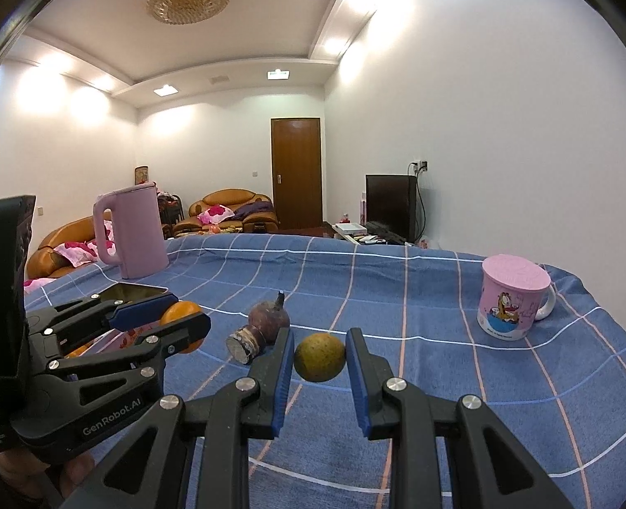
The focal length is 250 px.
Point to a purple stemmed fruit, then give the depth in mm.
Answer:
(269, 316), 270 mm

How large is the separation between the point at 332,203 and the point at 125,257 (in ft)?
12.63

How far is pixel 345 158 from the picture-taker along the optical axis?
3.23m

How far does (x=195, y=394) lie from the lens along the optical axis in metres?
0.19

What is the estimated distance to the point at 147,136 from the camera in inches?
142.76

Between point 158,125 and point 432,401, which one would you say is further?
point 158,125

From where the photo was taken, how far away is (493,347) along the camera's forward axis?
0.23 metres

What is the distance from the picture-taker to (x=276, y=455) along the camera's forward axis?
0.455 ft

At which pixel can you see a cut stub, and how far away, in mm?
(244, 346), 239 mm

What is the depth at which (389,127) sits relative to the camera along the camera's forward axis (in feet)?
6.33

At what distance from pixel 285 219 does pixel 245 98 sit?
7.953ft

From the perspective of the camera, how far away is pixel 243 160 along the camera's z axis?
4146 mm

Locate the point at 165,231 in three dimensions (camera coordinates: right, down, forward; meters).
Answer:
(-2.171, -0.372, 3.287)

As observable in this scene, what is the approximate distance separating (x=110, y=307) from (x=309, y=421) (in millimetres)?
174

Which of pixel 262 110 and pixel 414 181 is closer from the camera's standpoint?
pixel 414 181

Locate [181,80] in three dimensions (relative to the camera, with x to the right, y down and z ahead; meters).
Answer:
(-2.094, -2.817, 2.947)

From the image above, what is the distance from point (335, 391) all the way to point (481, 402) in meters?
0.17

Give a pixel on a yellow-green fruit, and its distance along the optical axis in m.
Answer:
(320, 357), 0.110 m

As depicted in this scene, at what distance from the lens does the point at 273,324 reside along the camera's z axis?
0.27 m

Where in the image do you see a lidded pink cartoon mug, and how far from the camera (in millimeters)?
(512, 301), 224 millimeters

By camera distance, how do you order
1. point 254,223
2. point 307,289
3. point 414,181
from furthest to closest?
1. point 254,223
2. point 414,181
3. point 307,289
